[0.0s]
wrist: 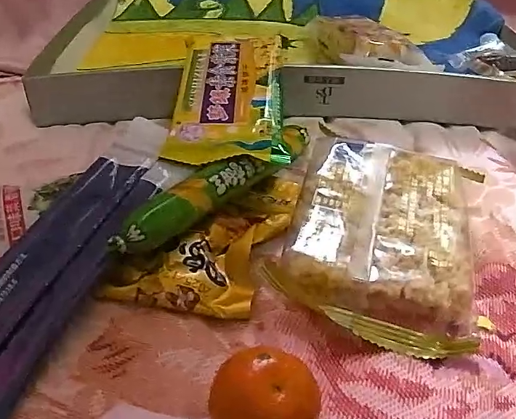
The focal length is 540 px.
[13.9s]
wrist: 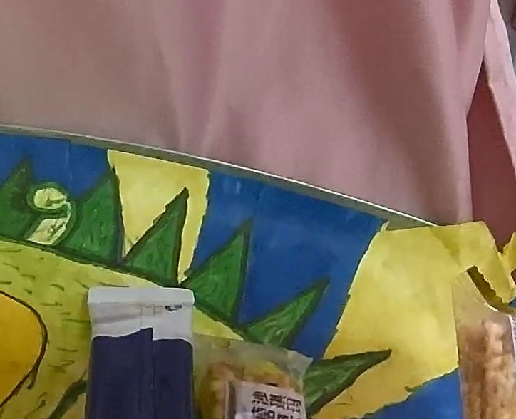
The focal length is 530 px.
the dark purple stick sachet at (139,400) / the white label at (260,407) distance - 5.0 cm
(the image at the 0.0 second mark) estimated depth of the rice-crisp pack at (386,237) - 20.7 cm
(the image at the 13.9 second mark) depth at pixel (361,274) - 28.3 cm
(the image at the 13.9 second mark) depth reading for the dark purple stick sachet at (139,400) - 14.1 cm
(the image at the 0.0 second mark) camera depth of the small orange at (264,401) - 14.4 cm
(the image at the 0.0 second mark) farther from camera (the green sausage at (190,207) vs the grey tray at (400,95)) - The grey tray
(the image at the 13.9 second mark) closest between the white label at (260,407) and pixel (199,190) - The white label at (260,407)
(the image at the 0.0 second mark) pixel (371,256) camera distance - 19.7 cm
